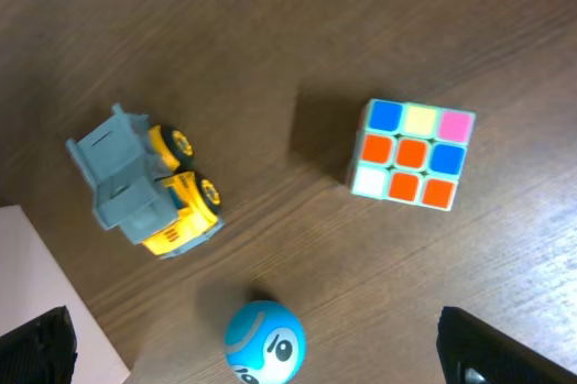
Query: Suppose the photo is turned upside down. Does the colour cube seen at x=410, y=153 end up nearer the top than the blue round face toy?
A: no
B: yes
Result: A
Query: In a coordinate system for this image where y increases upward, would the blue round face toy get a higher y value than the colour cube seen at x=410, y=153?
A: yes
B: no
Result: B
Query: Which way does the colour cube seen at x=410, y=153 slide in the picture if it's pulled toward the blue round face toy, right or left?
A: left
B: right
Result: A
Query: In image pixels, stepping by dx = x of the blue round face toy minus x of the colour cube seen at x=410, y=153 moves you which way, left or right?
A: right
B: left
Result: B
